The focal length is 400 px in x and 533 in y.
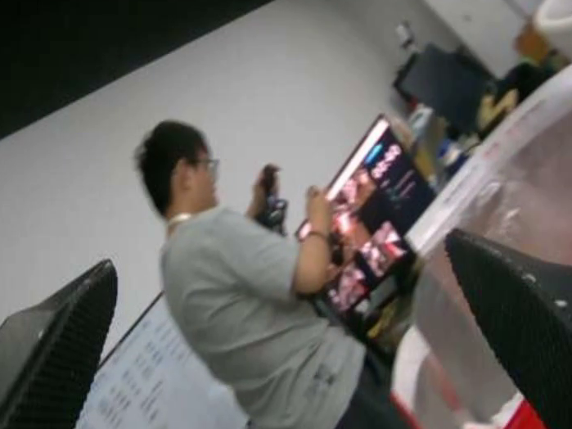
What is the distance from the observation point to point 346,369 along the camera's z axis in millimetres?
1014

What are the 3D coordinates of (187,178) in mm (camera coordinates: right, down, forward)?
(-286, -78, 1147)

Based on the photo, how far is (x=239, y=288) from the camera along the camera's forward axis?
1.015 metres

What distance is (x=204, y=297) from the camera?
100.9 cm

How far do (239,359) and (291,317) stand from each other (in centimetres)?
15.7

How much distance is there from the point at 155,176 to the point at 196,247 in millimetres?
263

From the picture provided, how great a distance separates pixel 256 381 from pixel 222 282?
8.29 inches

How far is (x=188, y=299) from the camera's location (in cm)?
101.7

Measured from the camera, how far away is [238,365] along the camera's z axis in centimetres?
102.2

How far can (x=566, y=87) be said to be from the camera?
0.433 meters

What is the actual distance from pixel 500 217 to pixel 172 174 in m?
0.878

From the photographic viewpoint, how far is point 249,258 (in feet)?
3.266

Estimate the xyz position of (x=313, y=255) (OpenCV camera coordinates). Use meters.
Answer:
(0.066, 0.076, 0.989)

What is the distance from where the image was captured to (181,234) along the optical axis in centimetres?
104.6

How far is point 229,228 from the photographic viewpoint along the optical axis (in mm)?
1028

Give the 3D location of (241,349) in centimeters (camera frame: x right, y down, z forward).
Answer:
(-11.2, 25.8, 100.7)
